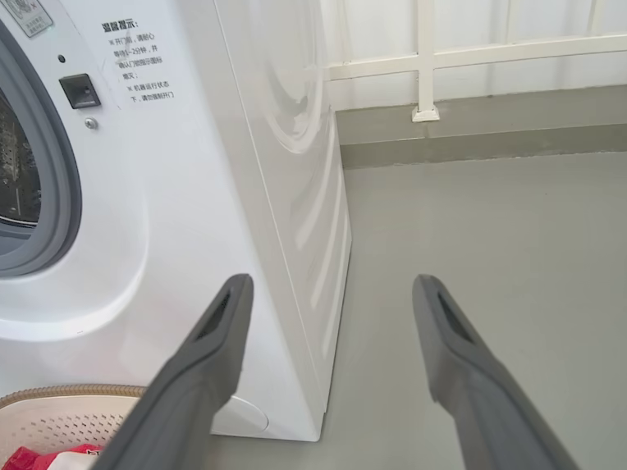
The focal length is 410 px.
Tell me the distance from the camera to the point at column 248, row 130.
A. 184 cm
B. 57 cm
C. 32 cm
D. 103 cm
C
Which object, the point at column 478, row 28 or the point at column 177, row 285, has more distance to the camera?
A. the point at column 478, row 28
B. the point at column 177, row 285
A
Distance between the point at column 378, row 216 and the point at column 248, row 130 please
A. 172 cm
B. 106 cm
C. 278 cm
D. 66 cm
D
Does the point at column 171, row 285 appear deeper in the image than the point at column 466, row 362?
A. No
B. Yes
B
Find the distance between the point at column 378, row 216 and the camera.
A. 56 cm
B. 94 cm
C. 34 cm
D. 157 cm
B
